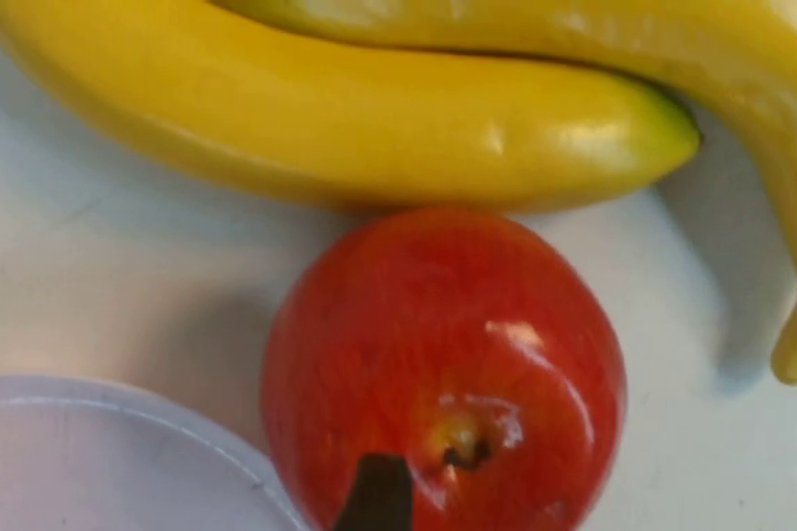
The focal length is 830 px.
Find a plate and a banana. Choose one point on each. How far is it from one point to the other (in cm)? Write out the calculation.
Plate: pixel (96, 524), depth ≈ 24.5 cm
Banana: pixel (255, 107), depth ≈ 18.3 cm
Gap across the image ≈ 11.8 cm
Depth gap = 24.5 - 18.3 = 6.2 cm
Straight-line distance = √(gap across the image² + depth gap²) = √(11.8² + 6.2²) = 13.3 cm
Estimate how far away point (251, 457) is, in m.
0.239
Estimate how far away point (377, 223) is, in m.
0.184
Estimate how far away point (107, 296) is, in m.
0.235
